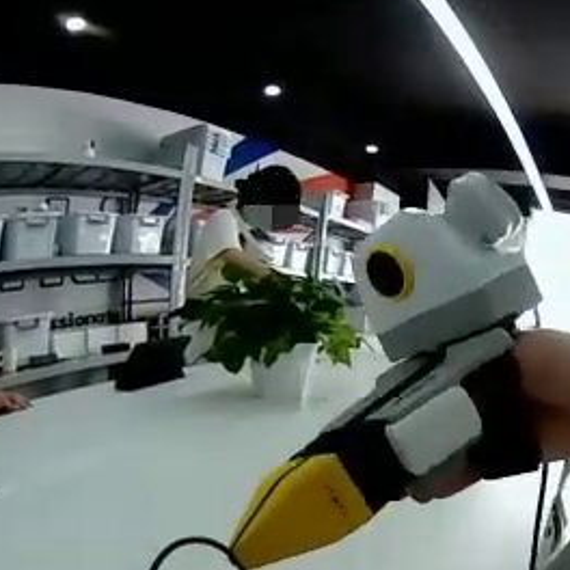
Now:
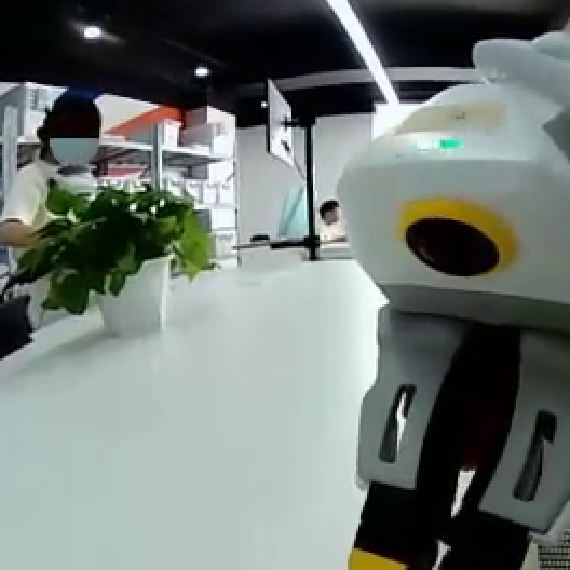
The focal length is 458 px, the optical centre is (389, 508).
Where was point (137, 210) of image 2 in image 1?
[297, 300]
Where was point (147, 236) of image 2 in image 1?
[302, 324]
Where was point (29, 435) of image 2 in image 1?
[181, 465]
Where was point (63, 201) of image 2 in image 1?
[235, 272]
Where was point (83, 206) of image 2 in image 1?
[251, 280]
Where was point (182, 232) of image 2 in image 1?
[332, 326]
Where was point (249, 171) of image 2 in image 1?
hidden
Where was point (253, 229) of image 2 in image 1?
hidden
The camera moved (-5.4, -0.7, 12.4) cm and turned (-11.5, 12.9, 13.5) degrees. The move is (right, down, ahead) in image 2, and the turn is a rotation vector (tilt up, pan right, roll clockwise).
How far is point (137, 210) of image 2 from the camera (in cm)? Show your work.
Match in image 1: (297, 300)
Lens distortion: too large to triangulate
Depth by eye ≈ 56.2 cm
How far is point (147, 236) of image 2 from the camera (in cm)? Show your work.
Match in image 1: (302, 324)
Lens distortion: too large to triangulate
Depth by eye ≈ 57.7 cm
